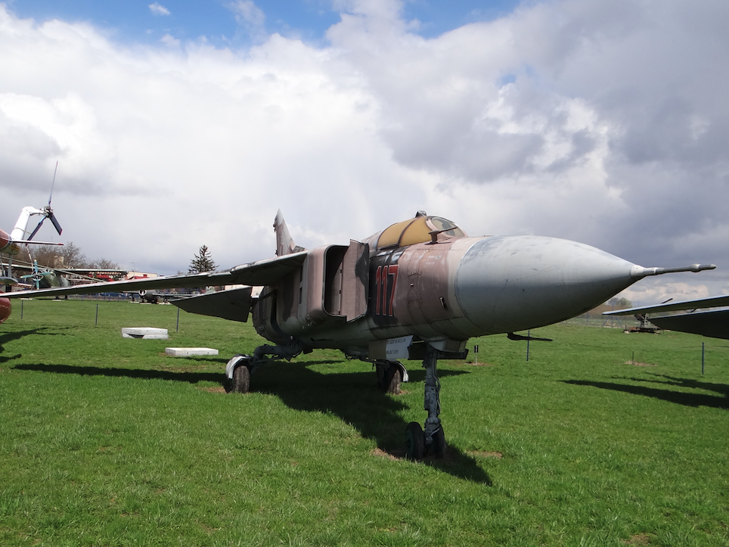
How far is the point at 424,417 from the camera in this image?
8303mm

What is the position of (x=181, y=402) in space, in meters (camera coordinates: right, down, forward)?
(-3.19, 2.24, 8.49)

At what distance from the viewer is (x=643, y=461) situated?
6221 mm

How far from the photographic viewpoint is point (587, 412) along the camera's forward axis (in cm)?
929

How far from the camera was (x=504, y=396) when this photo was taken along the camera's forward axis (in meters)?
10.4

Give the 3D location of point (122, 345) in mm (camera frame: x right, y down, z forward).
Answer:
(-8542, 2542, 17278)

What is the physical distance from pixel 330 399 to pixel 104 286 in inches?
198

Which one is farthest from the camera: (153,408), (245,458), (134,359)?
(134,359)

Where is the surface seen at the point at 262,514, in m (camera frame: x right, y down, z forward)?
(-0.87, 2.06, 4.15)

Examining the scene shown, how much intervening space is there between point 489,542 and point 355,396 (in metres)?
6.11

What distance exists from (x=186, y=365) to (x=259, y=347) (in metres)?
4.53

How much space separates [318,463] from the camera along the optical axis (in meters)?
5.54

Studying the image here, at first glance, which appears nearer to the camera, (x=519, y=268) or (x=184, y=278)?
(x=519, y=268)

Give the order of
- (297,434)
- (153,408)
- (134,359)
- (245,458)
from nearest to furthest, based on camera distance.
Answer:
(245,458), (297,434), (153,408), (134,359)

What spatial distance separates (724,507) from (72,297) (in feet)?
204

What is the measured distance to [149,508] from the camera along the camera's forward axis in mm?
4174

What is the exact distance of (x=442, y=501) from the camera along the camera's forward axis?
4.57 metres

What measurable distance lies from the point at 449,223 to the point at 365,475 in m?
3.36

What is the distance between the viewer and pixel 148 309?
144 ft

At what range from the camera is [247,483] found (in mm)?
4825

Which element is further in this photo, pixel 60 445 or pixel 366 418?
pixel 366 418

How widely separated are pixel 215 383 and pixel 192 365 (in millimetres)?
3194

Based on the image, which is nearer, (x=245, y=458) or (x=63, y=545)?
(x=63, y=545)
